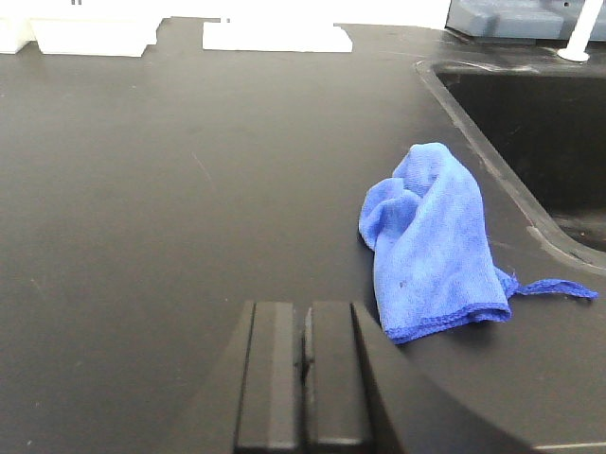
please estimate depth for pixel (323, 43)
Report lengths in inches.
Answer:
28.0 in
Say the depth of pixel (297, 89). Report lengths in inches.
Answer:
23.0 in
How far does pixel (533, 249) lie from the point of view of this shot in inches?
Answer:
14.2 in
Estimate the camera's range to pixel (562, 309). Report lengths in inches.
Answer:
12.3 in
